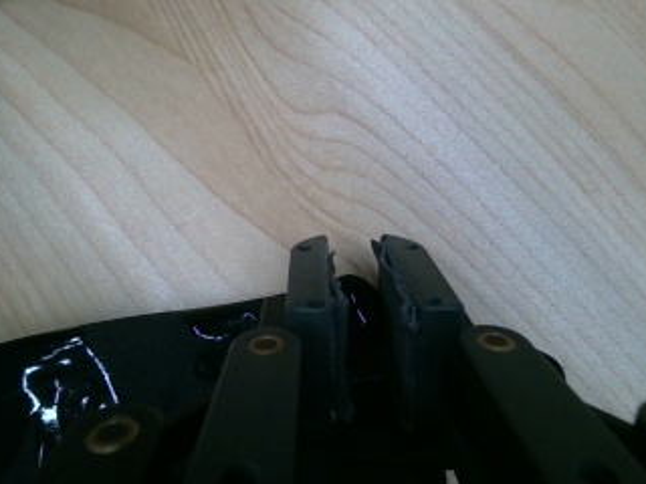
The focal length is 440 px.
Q: Where along the depth axis is the surface at (x=7, y=279), counting from the camera?
(A) 6.3 centimeters
(B) 11.7 centimeters
(C) 40.2 centimeters
(D) 21.7 centimeters
A: B
Q: Estimate how far from the lens the surface at (x=354, y=166) is.
(A) 11.7 centimeters
(B) 19.6 centimeters
A: A
Q: Let me know whether the surface at (x=640, y=311) is farther from the camera than 8 centimeters.
(A) Yes
(B) No
A: A
Q: How far into the scene is the surface at (x=477, y=337), counting from the camera?
(A) 7.3 centimeters
(B) 3.6 centimeters
(C) 5.1 centimeters
A: A
Q: Give me the depth of the surface at (x=366, y=289).
(A) 9.3 centimeters
(B) 15.3 centimeters
(C) 25.2 centimeters
A: A
